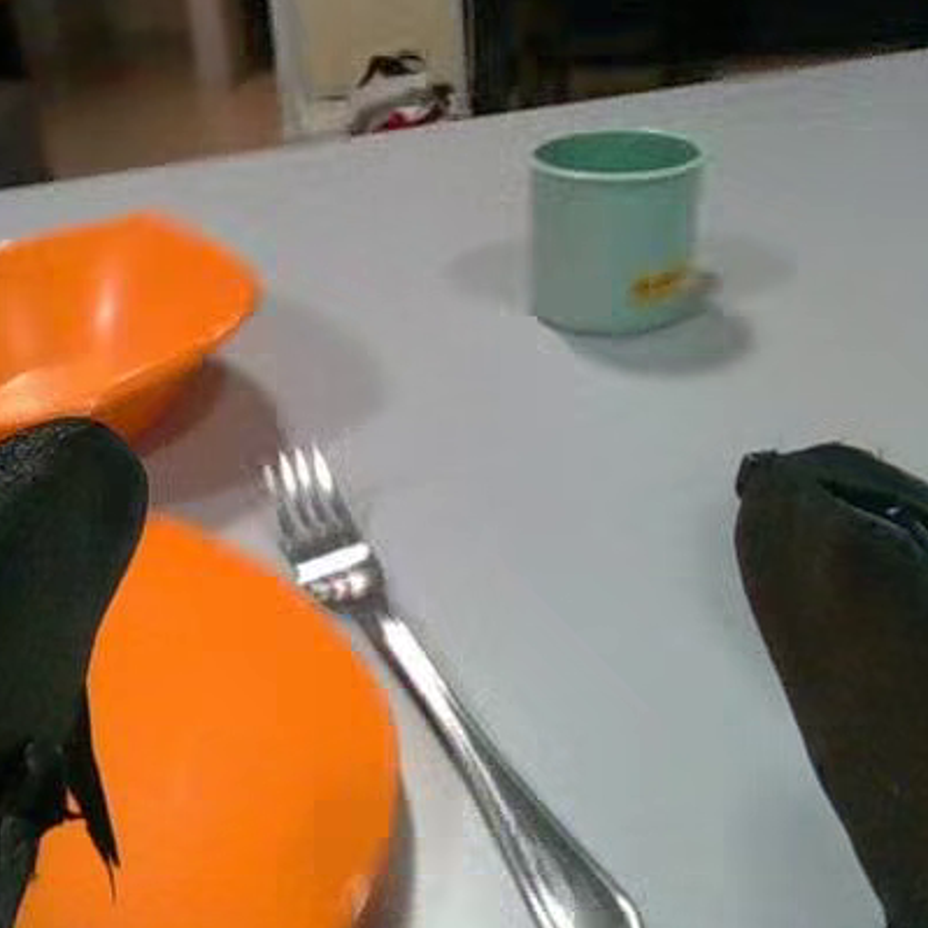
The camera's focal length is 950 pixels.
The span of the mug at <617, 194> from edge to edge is 68 millimetres.
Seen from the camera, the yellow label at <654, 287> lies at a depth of 410 millimetres.
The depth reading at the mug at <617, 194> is 383 millimetres.
